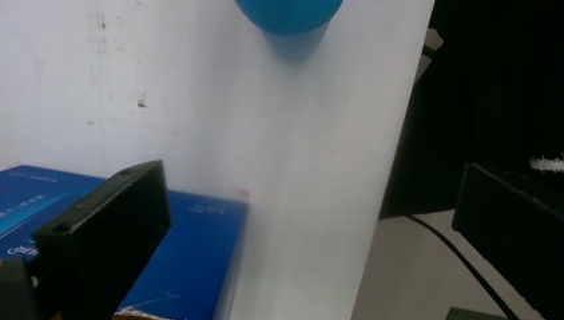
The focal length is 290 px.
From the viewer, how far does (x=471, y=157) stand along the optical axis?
1.233 feet

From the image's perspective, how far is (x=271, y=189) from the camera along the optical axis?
0.997ft

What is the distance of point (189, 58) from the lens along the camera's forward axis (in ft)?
0.889

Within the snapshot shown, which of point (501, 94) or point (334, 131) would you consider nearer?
point (334, 131)

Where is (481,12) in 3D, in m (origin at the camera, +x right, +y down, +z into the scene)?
(0.237, -0.174, 0.341)

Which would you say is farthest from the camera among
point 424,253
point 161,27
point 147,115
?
point 424,253

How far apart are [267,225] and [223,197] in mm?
57

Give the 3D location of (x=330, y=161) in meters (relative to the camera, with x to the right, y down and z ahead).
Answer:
(0.049, 0.001, 0.294)

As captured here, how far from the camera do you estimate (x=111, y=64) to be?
0.275 meters

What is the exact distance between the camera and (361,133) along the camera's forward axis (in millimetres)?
286

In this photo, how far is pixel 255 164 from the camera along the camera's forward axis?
297 mm

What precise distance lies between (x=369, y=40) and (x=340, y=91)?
51 mm

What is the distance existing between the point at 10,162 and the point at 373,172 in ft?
1.247

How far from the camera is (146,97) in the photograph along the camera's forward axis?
0.282 metres

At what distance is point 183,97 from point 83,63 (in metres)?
0.099

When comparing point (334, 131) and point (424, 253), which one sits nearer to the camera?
point (334, 131)

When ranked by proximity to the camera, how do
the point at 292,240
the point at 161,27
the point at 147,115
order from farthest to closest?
the point at 292,240 > the point at 147,115 > the point at 161,27

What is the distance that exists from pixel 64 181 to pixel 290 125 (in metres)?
0.228

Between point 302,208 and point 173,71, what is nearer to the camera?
point 173,71

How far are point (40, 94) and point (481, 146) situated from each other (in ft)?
1.626

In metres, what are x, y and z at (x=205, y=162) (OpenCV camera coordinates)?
(-0.079, 0.003, 0.298)

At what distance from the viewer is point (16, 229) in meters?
0.201

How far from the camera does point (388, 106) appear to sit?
27.8 cm
